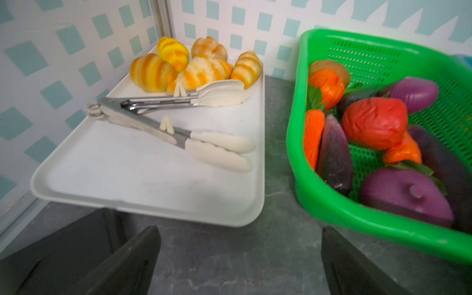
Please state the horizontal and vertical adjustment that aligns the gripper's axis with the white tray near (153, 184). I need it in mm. Left: 105mm, down: 48mm.
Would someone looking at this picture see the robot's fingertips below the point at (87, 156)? Yes.
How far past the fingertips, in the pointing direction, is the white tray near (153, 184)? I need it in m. 0.102m.
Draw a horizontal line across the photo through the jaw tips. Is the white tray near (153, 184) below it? No.
